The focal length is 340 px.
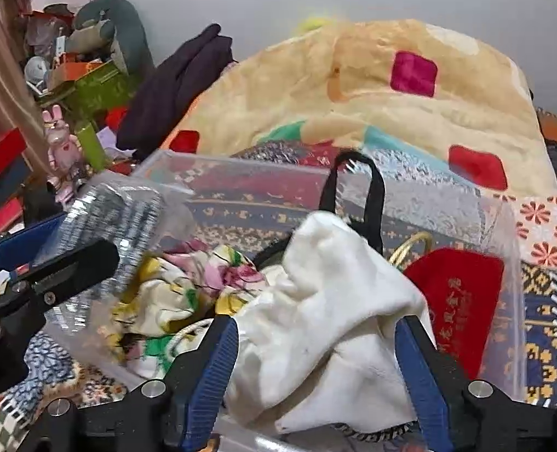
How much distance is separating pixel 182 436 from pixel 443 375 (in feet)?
0.220

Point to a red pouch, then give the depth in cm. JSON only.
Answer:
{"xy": [461, 300], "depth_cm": 13.3}

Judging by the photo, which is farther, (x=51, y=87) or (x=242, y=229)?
(x=51, y=87)

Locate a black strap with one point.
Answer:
(357, 185)

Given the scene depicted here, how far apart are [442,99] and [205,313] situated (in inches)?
21.71

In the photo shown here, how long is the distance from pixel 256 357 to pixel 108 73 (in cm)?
172.4

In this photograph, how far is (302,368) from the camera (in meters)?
0.115

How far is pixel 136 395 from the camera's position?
0.072m

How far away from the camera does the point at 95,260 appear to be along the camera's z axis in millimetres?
127

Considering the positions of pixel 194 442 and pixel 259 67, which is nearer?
pixel 194 442

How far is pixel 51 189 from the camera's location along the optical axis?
92.9 cm

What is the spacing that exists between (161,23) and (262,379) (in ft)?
5.951

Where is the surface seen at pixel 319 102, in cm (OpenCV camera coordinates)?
(6.9, -22.3, 58.1)

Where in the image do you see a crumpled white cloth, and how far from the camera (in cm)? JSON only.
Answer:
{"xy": [335, 306], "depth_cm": 11.9}

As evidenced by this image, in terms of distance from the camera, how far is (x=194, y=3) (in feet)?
4.344

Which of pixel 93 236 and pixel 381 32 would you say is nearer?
pixel 93 236

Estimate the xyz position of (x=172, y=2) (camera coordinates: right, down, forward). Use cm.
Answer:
(-54.8, -109.2, 133.9)

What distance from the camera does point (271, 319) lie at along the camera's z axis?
138mm

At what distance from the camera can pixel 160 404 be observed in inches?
2.75

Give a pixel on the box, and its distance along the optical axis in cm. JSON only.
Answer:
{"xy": [507, 229], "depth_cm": 15.4}

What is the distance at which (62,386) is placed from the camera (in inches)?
7.73
